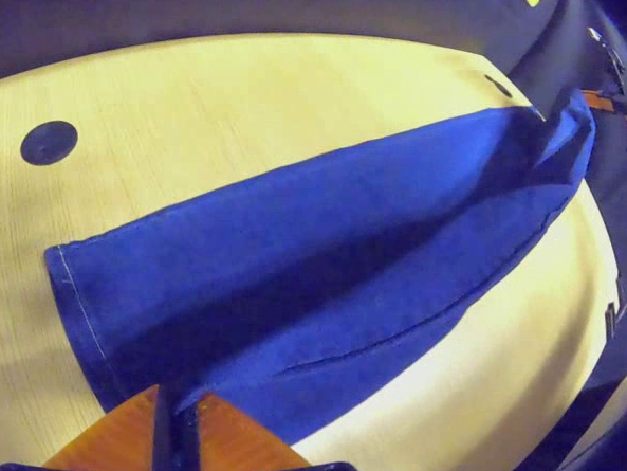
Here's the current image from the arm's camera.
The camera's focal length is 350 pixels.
Need depth of the point at 372,312 from the camera.
(A) 252 mm
(B) 65 mm
(C) 128 mm
(D) 33 mm
=> A
Depth to the point at 65,279, please.
(A) 295 mm
(B) 178 mm
=> B
What's the camera's distance to the point at 178,33?
(A) 279 mm
(B) 444 mm
=> A
Find the distance between the point at 210,146 and the camera.
(A) 555 mm
(B) 268 mm
(C) 1150 mm
(D) 2383 mm
=> B
How far from the camera would you say the point at 108,388 is?
(A) 247 mm
(B) 164 mm
=> B
Give the 3D distance separating the point at 210,146 and the point at 372,312.
(A) 91 mm
(B) 200 mm
=> B
Which of these is closer to the viewer: the point at 348,23 or the point at 262,119?
(A) the point at 262,119
(B) the point at 348,23
=> A
Using depth, how far is the point at 348,23 from the point at 108,388?
(A) 260 mm
(B) 521 mm
(C) 130 mm
(D) 1042 mm
=> B
